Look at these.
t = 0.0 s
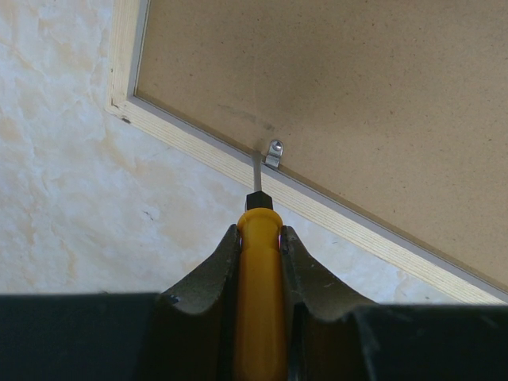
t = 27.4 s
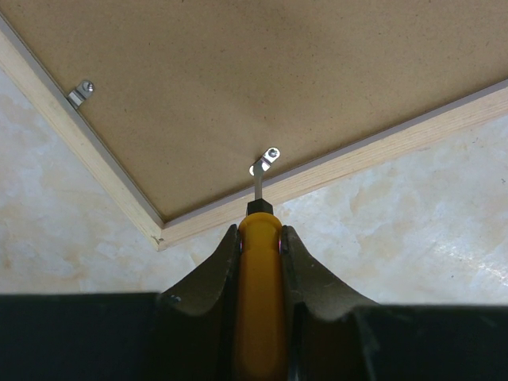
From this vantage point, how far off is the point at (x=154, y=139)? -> about 0.206 meters
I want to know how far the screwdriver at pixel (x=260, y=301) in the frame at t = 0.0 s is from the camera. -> about 0.096 meters
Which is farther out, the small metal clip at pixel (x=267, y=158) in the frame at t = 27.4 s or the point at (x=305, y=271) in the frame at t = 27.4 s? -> the small metal clip at pixel (x=267, y=158) in the frame at t = 27.4 s
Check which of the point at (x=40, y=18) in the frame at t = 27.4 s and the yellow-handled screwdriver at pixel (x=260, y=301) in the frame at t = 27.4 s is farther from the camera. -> the point at (x=40, y=18) in the frame at t = 27.4 s
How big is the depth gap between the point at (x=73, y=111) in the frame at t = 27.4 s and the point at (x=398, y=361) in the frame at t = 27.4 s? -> about 0.166 meters
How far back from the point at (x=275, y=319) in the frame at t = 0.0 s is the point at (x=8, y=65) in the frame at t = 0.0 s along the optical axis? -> about 0.154 meters
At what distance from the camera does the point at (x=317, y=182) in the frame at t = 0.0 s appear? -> about 0.201 meters
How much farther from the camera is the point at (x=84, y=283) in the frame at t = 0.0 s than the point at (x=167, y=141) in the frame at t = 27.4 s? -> 0.166 meters
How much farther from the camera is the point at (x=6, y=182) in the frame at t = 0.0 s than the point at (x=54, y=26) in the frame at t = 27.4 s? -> 0.144 meters
